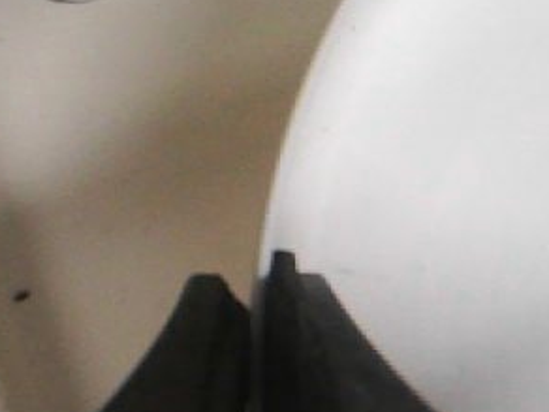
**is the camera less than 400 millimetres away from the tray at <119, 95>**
Yes.

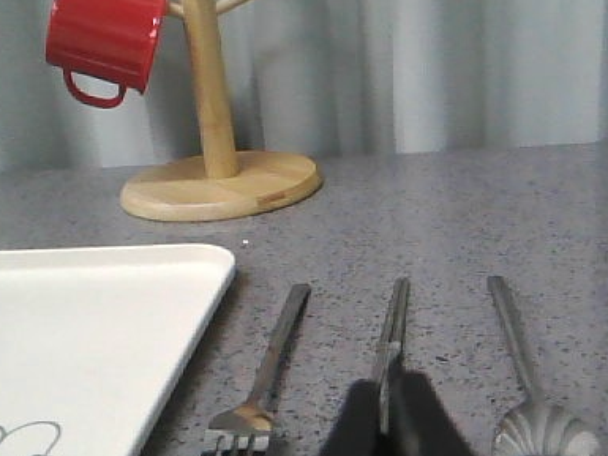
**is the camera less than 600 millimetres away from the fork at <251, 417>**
Yes.

